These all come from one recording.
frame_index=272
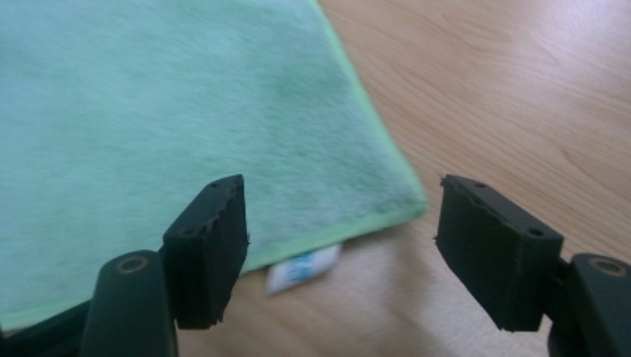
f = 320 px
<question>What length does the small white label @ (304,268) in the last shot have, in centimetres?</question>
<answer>around 2.8 centimeters</answer>
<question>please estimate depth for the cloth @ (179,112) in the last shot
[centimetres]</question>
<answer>around 14.5 centimeters</answer>
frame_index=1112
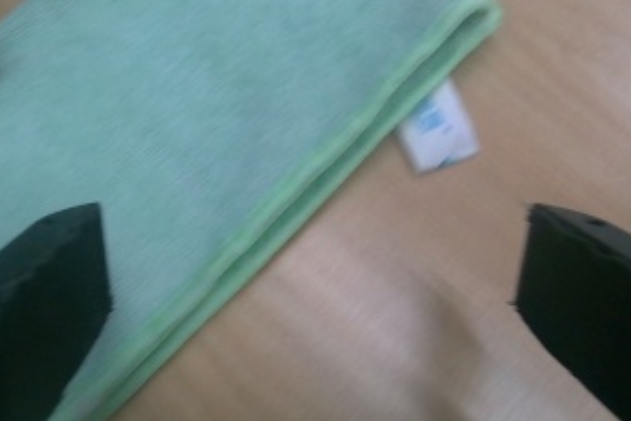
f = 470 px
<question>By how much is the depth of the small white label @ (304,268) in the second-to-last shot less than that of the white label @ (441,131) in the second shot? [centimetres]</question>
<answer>2.2 centimeters</answer>
